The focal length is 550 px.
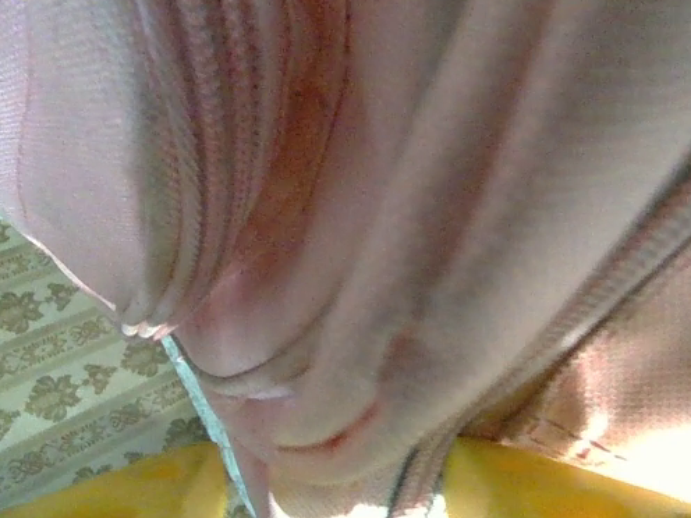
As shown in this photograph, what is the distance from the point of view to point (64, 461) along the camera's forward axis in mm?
719

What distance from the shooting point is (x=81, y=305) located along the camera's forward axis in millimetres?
815

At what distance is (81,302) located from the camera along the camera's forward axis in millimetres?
816

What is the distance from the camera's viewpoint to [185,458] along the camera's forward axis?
82 millimetres

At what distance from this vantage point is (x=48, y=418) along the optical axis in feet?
2.41

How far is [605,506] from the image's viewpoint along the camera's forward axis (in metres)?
0.07

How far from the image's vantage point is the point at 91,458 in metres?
0.73

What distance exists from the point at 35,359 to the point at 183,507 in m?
0.82

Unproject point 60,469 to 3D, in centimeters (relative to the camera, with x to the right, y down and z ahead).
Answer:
(-38.4, 28.4, 71.4)

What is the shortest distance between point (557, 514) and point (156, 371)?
2.677 feet

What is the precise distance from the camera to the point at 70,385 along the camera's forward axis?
0.76 meters

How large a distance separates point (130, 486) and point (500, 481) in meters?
0.05

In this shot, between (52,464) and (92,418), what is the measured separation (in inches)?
2.95

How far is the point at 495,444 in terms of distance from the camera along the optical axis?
0.281ft

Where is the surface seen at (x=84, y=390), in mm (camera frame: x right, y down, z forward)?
(-376, 189, 766)

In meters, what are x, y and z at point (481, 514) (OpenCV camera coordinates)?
(0.018, 0.035, 0.074)

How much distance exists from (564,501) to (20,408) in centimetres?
83.0
